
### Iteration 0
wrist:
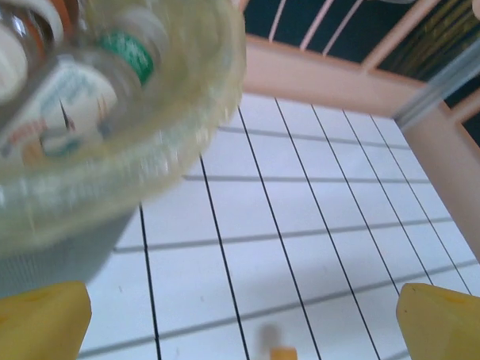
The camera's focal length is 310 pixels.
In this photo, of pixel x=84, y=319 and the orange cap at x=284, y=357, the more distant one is the orange cap at x=284, y=357.
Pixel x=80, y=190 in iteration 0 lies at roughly 0.091 meters from the camera.

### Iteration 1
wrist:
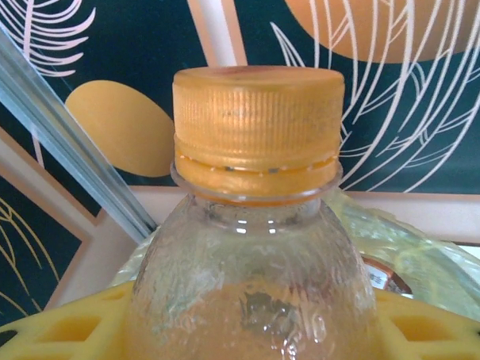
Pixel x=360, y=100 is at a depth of 0.320 meters.

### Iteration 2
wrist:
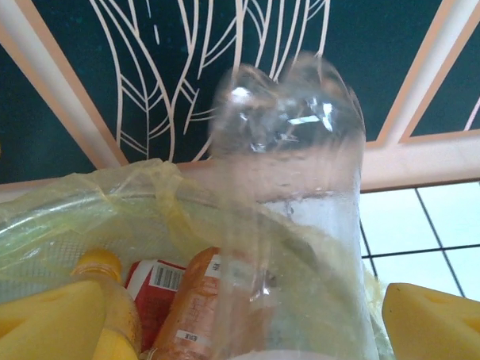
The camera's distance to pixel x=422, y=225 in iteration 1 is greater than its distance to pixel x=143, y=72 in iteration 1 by 0.112 meters.
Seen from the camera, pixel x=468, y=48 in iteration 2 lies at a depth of 0.291 meters.

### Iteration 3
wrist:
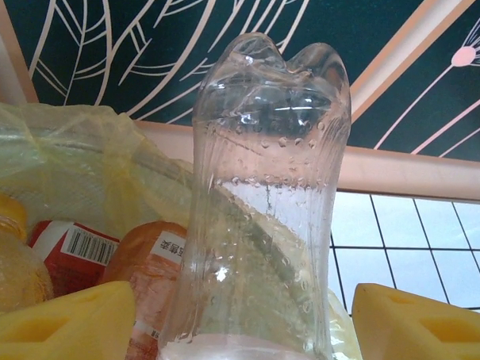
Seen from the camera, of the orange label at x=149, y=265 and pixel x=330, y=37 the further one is pixel x=330, y=37.
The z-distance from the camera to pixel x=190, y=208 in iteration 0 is 0.430 meters.

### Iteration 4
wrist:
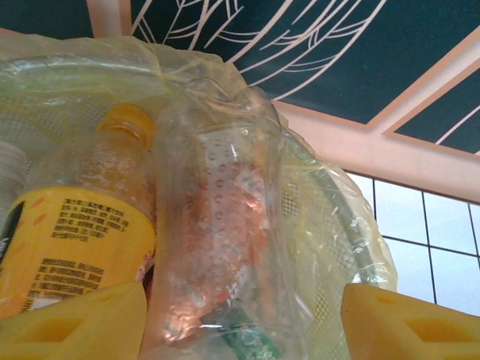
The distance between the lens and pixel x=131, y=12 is 0.306 meters.
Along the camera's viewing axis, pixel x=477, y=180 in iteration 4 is 0.523 meters out.

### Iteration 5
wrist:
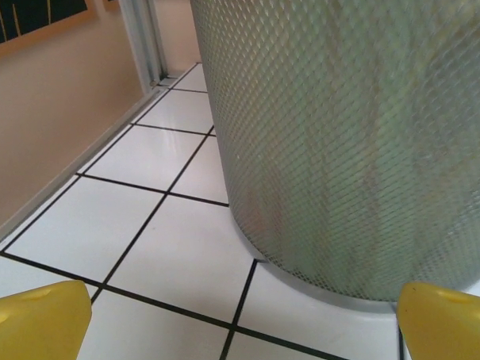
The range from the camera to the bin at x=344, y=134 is 0.122 meters.
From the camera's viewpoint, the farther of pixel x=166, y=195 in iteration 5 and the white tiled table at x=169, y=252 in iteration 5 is pixel x=166, y=195 in iteration 5.
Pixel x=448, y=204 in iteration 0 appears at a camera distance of 0.776 meters.
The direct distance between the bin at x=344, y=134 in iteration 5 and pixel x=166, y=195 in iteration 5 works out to 0.204 meters.
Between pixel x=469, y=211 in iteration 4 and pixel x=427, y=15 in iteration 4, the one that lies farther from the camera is pixel x=469, y=211 in iteration 4.
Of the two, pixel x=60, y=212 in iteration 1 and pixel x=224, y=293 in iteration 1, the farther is pixel x=60, y=212 in iteration 1.
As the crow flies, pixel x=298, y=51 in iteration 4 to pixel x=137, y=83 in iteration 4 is 0.209 meters.
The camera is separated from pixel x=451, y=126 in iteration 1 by 0.322 meters.
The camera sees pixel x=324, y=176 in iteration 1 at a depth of 0.072 meters.
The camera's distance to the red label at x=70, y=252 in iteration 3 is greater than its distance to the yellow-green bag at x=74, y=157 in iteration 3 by 0.035 meters.
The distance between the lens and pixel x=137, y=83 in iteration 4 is 0.173 meters.
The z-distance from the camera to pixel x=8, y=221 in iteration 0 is 0.081 meters.
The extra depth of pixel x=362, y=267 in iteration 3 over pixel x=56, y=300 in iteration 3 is 0.411 meters.
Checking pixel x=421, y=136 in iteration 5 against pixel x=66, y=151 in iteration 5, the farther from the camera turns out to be pixel x=66, y=151 in iteration 5.
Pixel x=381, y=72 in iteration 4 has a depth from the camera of 0.340 meters.
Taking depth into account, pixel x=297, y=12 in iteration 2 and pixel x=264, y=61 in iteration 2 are 0.049 meters apart.
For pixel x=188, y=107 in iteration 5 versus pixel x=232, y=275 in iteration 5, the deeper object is pixel x=188, y=107 in iteration 5.
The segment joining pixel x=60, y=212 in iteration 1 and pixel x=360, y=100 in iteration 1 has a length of 0.426 meters.
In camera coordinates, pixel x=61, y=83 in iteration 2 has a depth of 0.276 meters.
